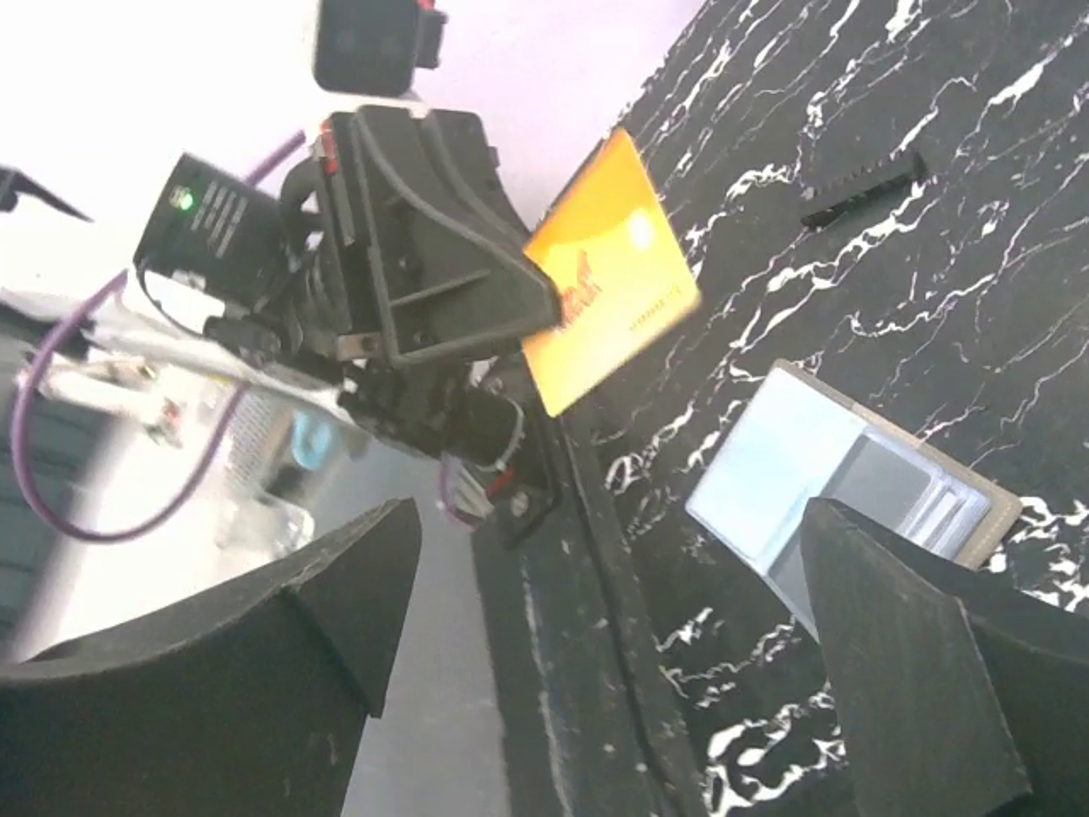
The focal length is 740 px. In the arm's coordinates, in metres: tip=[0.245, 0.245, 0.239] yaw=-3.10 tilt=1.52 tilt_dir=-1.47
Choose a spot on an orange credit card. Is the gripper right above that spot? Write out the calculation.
Orange credit card: pixel (604, 247)
Where the gripper would land: (1049, 693)
Gap right in the image: about -0.006 m
Gap up in the image: about 0.090 m
Image right, in the arm's axes = (cos(yaw), sin(yaw)) = (cos(-3.10), sin(-3.10)) = (-0.999, -0.042)
Image up, in the arm's axes = (-sin(yaw), cos(yaw)) = (0.042, -0.999)
Move = gap right * image right + gap up * image up = -0.006 * (-0.999, -0.042) + 0.090 * (0.042, -0.999) = (0.010, -0.090) m
Target = tip + move = (0.245, 0.245) + (0.010, -0.090) = (0.255, 0.155) m
Length of the move = sqrt(0.010^2 + (-0.090)^2) = 0.091 m
Lined up (within 0.02 m)? 0.091 >= 0.02, so no
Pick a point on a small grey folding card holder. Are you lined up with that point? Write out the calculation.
Small grey folding card holder: pixel (810, 446)
Where the gripper would land: (1049, 693)
Gap right in the image: about -0.066 m
Gap up in the image: about 0.135 m
Image right, in the arm's axes = (cos(yaw), sin(yaw)) = (cos(-3.10), sin(-3.10)) = (-0.999, -0.042)
Image up, in the arm's axes = (-sin(yaw), cos(yaw)) = (0.042, -0.999)
Move = gap right * image right + gap up * image up = -0.066 * (-0.999, -0.042) + 0.135 * (0.042, -0.999) = (0.072, -0.132) m
Target = tip + move = (0.245, 0.245) + (0.072, -0.132) = (0.317, 0.113) m
Length of the move = sqrt(0.072^2 + (-0.132)^2) = 0.150 m
Lined up (within 0.02 m)? 0.150 >= 0.02, so no
